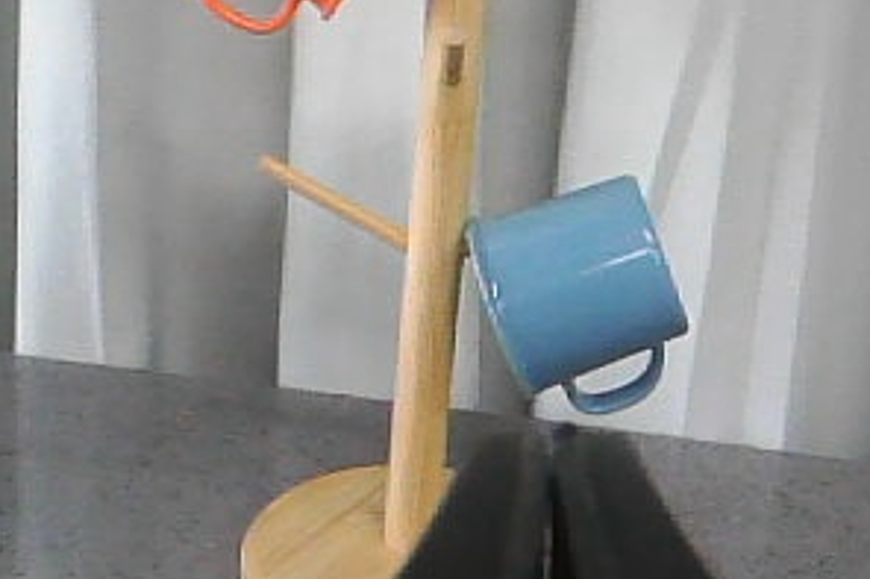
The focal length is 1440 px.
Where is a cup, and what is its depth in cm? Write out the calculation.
Location: (568, 268)
Edge pixels: (493, 333), (668, 271)
Apparent size = √((668 - 493)² + (333 - 271)²) = 186 px
Real size ≈ 6.8 cm
Depth = focal length · real size / apparent size = 1440 · 6.8 / 186 = 52.6 cm
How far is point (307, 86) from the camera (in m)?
0.70
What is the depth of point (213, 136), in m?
0.73
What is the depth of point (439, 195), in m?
0.53
